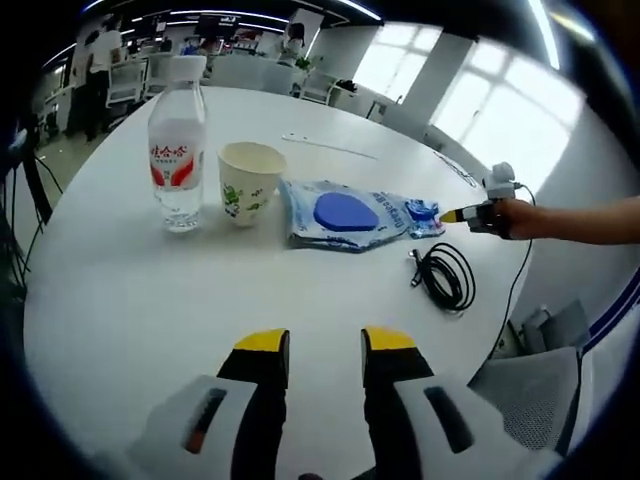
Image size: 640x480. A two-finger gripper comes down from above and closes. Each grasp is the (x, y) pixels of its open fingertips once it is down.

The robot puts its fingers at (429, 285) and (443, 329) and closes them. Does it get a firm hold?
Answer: No

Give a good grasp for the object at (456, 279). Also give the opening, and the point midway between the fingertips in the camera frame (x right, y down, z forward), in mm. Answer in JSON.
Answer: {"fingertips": [[452, 292], [467, 315]], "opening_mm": 48, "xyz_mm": [212, 103, 276]}

